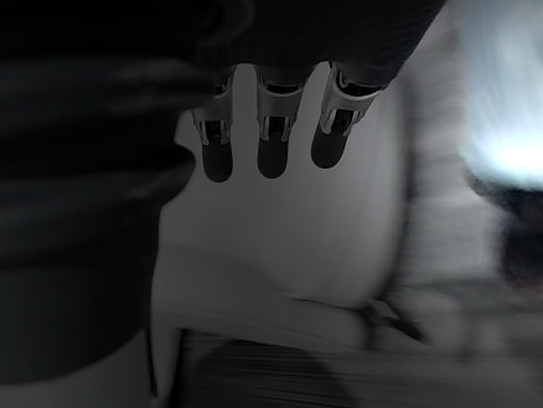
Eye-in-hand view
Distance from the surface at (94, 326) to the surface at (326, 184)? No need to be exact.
approx. 39 cm
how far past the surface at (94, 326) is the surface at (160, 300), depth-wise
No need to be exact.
approx. 30 cm
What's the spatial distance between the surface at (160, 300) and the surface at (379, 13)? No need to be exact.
approx. 34 cm
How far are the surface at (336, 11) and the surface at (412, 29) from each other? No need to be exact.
approx. 2 cm
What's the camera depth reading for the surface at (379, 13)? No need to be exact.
approx. 7 cm
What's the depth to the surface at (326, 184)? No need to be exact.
approx. 43 cm
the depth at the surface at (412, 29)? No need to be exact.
approx. 8 cm
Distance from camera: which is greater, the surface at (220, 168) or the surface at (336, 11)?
the surface at (220, 168)
